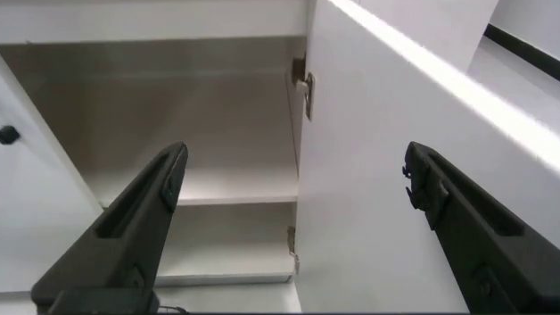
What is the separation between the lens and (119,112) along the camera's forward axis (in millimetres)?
687

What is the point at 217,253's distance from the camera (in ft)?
2.29

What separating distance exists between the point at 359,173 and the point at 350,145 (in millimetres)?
28

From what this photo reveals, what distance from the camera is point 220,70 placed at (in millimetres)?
790

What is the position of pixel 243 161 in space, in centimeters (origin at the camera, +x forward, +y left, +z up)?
(54.7, 6.9, -0.9)

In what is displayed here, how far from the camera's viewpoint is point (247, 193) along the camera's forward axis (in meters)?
0.51

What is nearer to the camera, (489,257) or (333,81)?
(489,257)

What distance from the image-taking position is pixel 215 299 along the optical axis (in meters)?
0.73

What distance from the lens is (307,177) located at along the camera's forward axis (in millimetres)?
434

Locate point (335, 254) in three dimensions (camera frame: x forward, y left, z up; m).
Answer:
(0.328, -0.062, -0.110)

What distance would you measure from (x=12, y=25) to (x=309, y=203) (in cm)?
40.9

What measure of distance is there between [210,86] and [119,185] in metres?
0.33

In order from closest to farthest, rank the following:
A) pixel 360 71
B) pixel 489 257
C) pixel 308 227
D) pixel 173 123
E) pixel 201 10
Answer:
1. pixel 489 257
2. pixel 360 71
3. pixel 201 10
4. pixel 308 227
5. pixel 173 123

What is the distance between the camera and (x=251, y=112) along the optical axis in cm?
63.9

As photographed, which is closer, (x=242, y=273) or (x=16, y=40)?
(x=16, y=40)

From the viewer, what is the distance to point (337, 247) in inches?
12.50

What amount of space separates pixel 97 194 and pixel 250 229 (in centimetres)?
34.8

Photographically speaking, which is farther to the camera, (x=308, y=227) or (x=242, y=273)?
(x=242, y=273)

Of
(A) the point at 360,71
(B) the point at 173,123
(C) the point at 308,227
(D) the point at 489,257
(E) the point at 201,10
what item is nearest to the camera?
(D) the point at 489,257

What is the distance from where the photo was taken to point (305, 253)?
522 mm

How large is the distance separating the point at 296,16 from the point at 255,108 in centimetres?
35.7

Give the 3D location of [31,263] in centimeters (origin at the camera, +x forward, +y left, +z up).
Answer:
(69.0, 59.8, -25.6)

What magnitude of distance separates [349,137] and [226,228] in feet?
1.84
